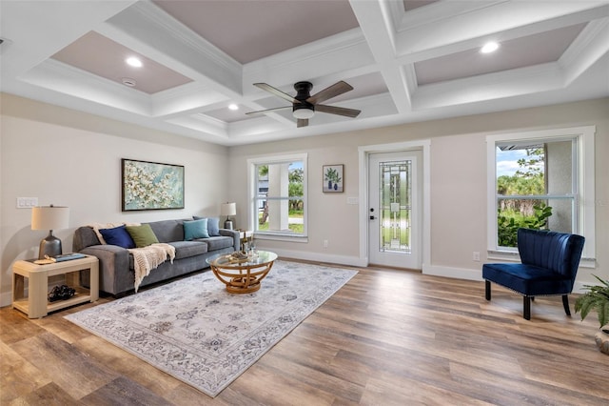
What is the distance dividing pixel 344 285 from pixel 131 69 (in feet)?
12.6

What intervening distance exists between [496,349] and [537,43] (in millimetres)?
2909

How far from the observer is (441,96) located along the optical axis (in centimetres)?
362

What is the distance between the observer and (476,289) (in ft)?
12.0

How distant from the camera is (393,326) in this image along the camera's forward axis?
8.55ft

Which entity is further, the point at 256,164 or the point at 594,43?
the point at 256,164

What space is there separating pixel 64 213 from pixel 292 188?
3673mm

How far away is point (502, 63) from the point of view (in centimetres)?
306

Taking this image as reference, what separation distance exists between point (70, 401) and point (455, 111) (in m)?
4.87

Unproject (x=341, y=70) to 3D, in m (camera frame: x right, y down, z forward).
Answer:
(0.36, -1.31, 2.65)

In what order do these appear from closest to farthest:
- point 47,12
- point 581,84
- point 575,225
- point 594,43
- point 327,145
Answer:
point 47,12 < point 594,43 < point 581,84 < point 575,225 < point 327,145

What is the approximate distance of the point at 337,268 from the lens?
4.73 meters

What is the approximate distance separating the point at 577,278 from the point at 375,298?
8.76ft

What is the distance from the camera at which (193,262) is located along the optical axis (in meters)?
4.30

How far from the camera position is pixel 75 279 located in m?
3.53

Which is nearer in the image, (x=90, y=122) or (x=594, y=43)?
(x=594, y=43)

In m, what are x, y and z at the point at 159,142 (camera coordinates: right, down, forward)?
(-2.61, -1.09, 4.82)

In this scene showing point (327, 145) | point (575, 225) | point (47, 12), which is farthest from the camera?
point (327, 145)

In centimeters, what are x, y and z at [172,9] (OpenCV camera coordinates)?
(-107, -157, 218)

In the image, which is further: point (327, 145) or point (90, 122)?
point (327, 145)

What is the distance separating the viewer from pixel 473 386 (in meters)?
1.78

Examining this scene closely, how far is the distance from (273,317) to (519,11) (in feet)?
10.9

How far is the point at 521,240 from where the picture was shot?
11.0 feet
